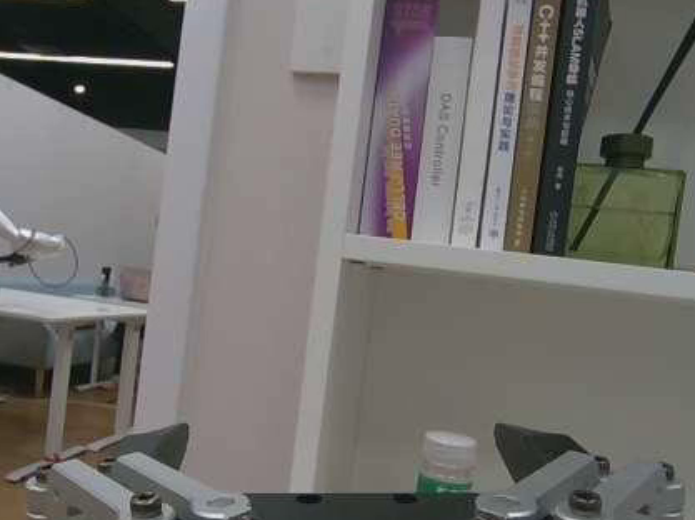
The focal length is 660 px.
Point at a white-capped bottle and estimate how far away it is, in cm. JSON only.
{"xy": [449, 455], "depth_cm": 48.1}
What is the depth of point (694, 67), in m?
0.649
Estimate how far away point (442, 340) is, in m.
0.694
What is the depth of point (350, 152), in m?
0.477
